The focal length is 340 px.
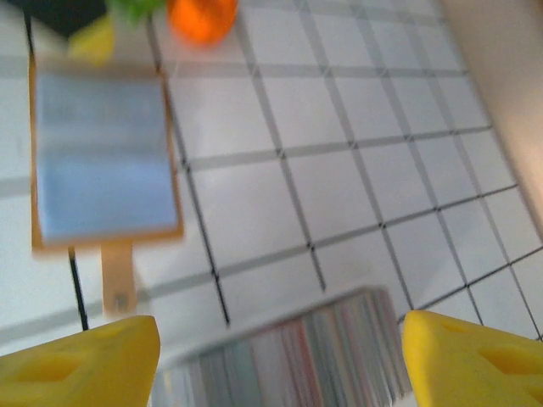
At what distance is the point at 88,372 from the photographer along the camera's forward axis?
0.206 feet

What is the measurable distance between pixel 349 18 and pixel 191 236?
0.381 m

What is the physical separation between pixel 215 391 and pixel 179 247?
4.46 inches

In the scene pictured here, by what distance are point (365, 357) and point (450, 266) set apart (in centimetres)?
20.3

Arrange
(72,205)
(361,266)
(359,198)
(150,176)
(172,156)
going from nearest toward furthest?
(72,205) < (150,176) < (172,156) < (361,266) < (359,198)

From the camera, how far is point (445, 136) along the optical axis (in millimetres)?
477

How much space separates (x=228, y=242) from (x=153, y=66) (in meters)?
0.181

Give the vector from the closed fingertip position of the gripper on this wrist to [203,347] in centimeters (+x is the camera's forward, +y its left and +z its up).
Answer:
(16.9, 5.6, -7.6)

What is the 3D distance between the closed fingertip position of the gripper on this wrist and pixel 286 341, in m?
0.167

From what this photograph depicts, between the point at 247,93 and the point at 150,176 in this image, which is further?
the point at 247,93

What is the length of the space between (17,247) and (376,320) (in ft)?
0.918

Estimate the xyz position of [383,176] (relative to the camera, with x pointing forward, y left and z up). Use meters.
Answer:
(0.400, -0.134, 0.036)

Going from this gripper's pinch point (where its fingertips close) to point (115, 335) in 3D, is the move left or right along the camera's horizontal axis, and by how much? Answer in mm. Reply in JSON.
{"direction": "left", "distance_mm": 38}

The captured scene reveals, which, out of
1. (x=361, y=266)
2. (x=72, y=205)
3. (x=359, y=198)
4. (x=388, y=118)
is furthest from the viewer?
(x=388, y=118)

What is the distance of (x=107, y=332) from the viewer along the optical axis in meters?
0.079

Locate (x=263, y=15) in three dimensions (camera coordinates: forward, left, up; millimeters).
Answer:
(394, 9, 227)

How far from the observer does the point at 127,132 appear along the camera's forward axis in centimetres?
27.5

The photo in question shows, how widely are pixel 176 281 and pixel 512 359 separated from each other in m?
0.237

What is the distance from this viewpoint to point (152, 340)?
9.0cm

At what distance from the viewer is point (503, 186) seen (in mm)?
503

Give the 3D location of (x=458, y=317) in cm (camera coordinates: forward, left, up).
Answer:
(38.7, -21.8, -12.9)

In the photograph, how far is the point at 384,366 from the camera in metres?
0.271

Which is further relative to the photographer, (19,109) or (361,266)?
(361,266)

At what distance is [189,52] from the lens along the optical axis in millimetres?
336

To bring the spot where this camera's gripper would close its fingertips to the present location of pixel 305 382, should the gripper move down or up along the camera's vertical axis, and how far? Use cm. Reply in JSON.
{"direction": "down", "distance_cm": 9.3}

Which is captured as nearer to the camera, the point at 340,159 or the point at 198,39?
the point at 198,39

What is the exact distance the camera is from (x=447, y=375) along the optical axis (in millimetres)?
70
